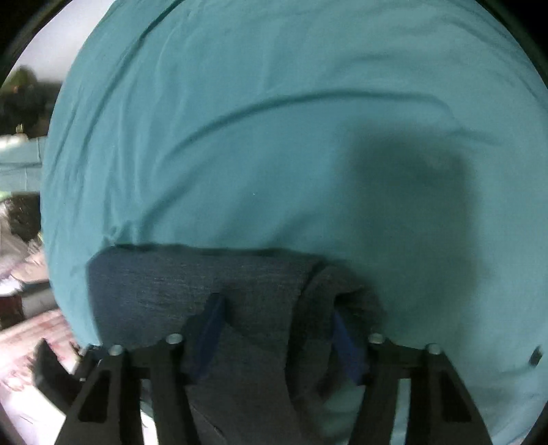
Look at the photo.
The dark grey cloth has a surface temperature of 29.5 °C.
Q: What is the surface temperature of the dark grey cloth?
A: The dark grey cloth has a surface temperature of 29.5 °C.
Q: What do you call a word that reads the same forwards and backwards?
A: A word that reads the same forwards and backwards is called a palindrome.
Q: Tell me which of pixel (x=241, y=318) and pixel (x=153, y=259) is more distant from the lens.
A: pixel (x=153, y=259)
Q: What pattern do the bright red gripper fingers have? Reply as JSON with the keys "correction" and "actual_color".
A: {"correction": "The gripper fingers are not bright red.", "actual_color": "black"}
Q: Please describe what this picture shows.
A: Black gripper fingers reach in from the bottom edge towards a dark grey piece of cloth lying on a wrinkled teal fabric surface, with some blurry clutter at the left.
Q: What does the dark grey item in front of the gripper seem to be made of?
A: It seems to be made of soft woven or knitted fabric.
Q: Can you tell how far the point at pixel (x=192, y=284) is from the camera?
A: 118 millimeters
